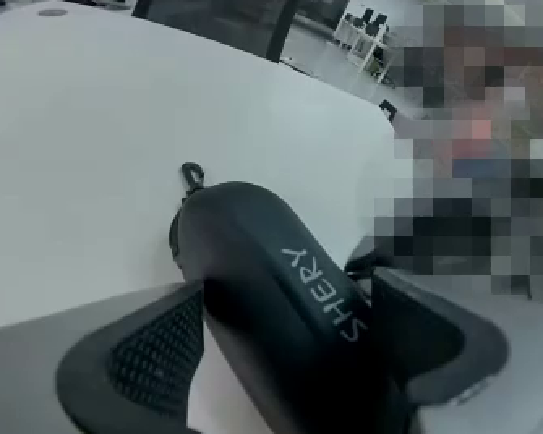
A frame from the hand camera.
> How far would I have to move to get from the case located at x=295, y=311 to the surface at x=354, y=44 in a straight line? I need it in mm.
That's roughly 5995 mm.
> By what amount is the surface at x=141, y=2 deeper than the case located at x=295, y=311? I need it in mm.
It's 390 mm deeper.
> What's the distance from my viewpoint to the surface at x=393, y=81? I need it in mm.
Somewhere near 4519 mm.
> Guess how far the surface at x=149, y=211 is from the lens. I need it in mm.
I'd say 166 mm.
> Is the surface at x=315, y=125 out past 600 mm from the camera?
Nope.
